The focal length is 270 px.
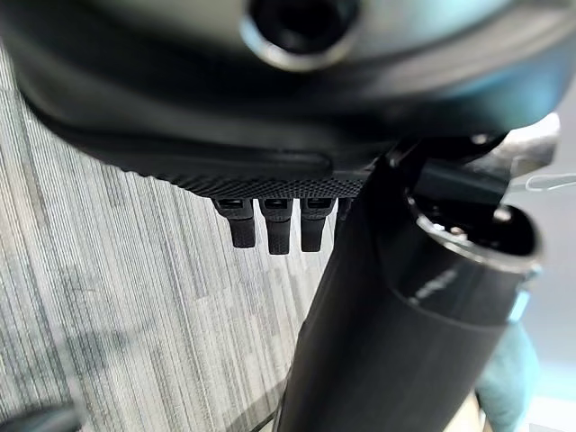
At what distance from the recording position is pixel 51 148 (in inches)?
21.99

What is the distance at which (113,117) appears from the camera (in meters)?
0.06

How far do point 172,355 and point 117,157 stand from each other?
2.590 feet

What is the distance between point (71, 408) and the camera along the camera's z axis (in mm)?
544

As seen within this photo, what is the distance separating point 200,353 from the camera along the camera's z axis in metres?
0.77

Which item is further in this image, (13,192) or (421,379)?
(13,192)

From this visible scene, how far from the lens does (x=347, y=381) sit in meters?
0.07

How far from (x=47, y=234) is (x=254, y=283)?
54.4 cm

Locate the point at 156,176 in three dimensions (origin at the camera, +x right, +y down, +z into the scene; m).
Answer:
(-0.039, -0.013, 0.073)

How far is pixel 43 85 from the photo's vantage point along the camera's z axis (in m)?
0.05

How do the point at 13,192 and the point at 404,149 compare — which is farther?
the point at 13,192

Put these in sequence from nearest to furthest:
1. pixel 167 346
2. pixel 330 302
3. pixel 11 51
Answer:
pixel 11 51
pixel 330 302
pixel 167 346

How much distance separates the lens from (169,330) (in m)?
0.70

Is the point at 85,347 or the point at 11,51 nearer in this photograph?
the point at 11,51

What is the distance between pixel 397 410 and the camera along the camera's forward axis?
70 millimetres

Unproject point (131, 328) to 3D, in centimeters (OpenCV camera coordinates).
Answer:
(-39.9, 24.2, 64.6)

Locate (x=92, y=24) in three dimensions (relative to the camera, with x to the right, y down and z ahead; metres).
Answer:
(-0.034, -0.033, 0.044)

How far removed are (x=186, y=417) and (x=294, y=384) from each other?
83.0cm

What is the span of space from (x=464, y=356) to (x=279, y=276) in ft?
3.17

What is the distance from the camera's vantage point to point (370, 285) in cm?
6.5

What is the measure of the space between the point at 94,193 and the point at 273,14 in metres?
0.72

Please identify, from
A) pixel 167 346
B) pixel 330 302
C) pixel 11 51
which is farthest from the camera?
pixel 167 346

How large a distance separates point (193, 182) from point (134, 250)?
2.250 feet
